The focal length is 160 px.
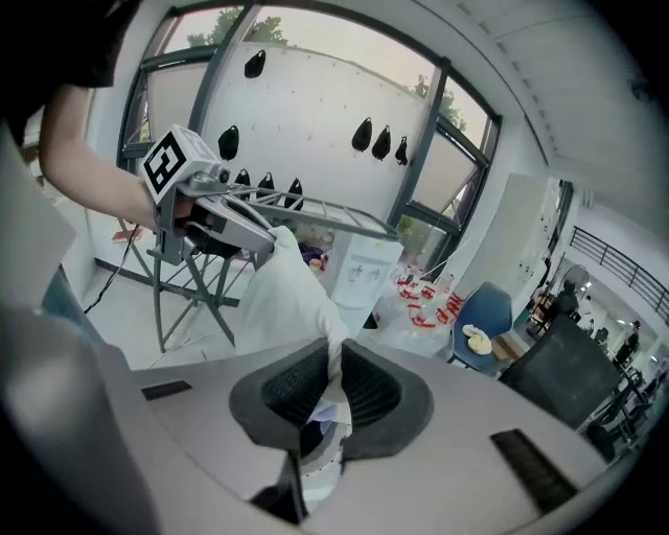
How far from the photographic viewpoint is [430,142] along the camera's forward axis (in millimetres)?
995

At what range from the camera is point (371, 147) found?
1044 millimetres

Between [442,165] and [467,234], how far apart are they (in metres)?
0.76

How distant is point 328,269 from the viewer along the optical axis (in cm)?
97.5

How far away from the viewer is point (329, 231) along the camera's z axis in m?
1.47

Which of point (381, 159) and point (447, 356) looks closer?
point (381, 159)

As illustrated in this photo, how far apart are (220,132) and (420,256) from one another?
2.25 metres

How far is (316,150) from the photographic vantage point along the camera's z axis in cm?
100.2

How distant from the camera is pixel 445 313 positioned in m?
0.93

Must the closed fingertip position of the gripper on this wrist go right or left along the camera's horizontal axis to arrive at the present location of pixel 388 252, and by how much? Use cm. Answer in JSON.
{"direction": "right", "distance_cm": 26.3}

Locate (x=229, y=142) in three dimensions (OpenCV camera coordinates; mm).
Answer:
(-752, -832, 827)

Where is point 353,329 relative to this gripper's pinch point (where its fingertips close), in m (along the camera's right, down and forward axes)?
(0.122, 0.407, 0.894)

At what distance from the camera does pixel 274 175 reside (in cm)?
103.1

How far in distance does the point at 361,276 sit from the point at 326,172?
815 millimetres

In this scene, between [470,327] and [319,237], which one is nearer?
[470,327]

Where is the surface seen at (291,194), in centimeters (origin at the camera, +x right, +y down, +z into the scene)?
(-21.8, -31.8, 71.1)

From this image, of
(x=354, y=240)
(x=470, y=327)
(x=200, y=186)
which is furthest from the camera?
(x=470, y=327)

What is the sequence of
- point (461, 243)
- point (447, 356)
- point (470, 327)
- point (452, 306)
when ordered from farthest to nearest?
1. point (461, 243)
2. point (447, 356)
3. point (452, 306)
4. point (470, 327)

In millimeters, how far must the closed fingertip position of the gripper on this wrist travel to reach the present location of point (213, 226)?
153

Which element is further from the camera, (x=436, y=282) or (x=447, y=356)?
(x=436, y=282)

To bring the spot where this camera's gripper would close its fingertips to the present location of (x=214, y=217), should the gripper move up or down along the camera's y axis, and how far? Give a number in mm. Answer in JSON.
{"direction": "up", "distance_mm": 97}

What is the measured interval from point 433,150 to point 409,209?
604mm

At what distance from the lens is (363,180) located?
115.7cm

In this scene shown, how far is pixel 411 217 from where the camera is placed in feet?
4.73

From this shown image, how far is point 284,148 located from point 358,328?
1355 mm

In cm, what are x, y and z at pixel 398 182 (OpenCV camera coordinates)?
(52.5, -66.4, 120.3)

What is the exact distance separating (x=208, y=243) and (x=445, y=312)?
1275 millimetres
